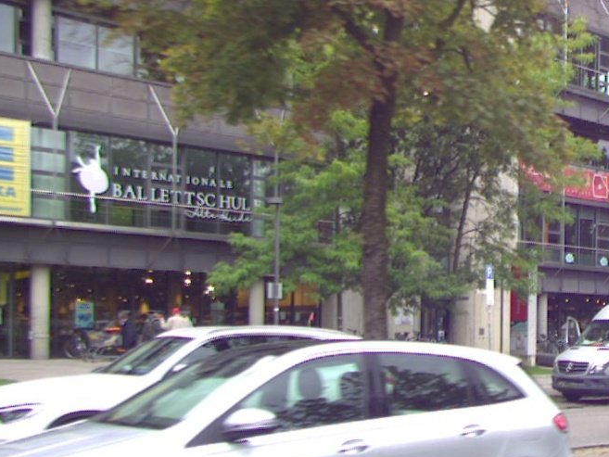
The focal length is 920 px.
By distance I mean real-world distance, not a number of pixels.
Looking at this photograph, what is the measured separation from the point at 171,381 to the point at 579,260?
41211mm

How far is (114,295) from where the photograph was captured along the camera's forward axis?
44223mm

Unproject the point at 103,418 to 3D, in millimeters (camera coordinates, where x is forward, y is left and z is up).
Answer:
(6102, 1250, -1169)

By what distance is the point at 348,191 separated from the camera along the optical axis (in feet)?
88.3

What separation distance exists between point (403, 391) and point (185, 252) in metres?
27.9

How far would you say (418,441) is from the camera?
5.73m

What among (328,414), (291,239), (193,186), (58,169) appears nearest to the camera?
(328,414)

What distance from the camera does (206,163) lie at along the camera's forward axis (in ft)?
134

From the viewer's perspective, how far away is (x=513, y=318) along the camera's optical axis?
1283 inches

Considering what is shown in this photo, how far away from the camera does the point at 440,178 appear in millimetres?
29194

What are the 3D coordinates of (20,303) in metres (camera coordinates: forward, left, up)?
(33.39, 9.32, -2.53)

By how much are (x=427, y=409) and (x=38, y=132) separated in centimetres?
2838

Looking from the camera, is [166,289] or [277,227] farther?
[166,289]

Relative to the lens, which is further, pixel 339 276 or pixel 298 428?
pixel 339 276

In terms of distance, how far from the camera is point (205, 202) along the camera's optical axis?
1638 inches

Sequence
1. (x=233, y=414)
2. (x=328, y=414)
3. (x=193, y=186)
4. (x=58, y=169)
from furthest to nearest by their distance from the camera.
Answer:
(x=193, y=186)
(x=58, y=169)
(x=328, y=414)
(x=233, y=414)

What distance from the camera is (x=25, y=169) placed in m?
31.4

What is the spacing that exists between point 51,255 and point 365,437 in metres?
27.9

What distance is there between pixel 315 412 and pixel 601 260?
4231 centimetres

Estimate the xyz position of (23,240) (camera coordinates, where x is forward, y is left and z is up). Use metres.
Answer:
(31.90, 8.74, -0.50)

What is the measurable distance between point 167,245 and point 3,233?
5.32 m

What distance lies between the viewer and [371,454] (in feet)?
18.2

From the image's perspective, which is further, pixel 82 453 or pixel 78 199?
pixel 78 199
